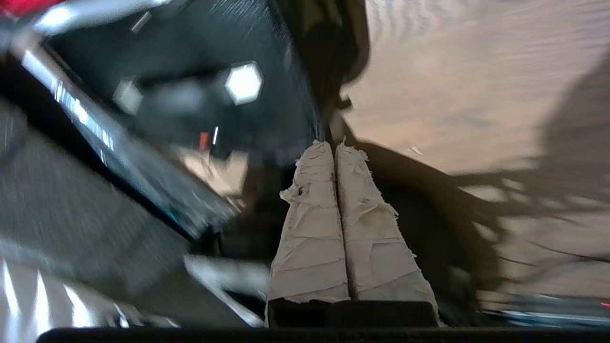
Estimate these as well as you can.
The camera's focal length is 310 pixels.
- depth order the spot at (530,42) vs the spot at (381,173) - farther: The spot at (381,173).
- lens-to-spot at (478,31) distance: 371mm.
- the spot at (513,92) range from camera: 415mm.
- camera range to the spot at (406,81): 448mm.
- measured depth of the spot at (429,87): 445mm.
